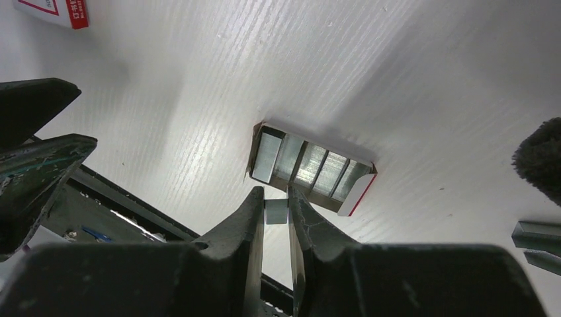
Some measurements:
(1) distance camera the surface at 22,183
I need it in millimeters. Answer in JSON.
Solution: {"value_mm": 137}
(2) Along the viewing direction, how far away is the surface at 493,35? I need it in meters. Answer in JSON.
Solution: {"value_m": 0.112}
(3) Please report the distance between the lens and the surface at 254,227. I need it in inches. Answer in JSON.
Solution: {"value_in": 3.5}
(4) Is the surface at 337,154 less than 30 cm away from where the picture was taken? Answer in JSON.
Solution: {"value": true}
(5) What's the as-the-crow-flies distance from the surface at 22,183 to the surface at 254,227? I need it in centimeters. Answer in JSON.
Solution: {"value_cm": 12.5}
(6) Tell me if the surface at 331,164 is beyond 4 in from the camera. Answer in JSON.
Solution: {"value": true}
